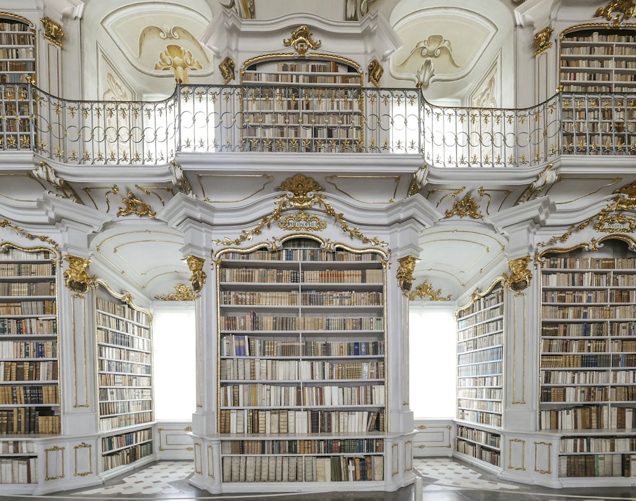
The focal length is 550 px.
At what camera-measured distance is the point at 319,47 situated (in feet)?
22.8

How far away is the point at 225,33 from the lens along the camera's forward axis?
6828mm

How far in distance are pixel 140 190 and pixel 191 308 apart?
2508mm

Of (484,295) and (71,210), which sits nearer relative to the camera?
(71,210)

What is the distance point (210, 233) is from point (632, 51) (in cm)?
568

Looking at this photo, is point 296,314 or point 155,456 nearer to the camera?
point 296,314

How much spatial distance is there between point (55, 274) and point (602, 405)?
6353 millimetres

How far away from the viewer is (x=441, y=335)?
840 cm

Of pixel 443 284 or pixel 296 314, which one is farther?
pixel 443 284

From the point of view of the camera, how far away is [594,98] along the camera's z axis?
6434mm

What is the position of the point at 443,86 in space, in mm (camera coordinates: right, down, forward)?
(2075, -2700, 9102)

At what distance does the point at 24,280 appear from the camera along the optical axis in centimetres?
627

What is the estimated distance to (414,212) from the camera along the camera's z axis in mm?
5926

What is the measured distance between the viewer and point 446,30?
26.4 feet

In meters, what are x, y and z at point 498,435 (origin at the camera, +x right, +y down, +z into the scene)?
(2.18, 2.24, 6.66)

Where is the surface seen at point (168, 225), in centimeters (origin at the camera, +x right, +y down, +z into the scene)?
(-172, -29, 636)

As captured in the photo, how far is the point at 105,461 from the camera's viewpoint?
6.39 meters

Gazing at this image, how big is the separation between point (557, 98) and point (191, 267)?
15.2 ft

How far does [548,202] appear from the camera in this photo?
6.06 m

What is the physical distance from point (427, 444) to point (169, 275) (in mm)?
4432

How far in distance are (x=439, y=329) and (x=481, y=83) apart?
12.6ft
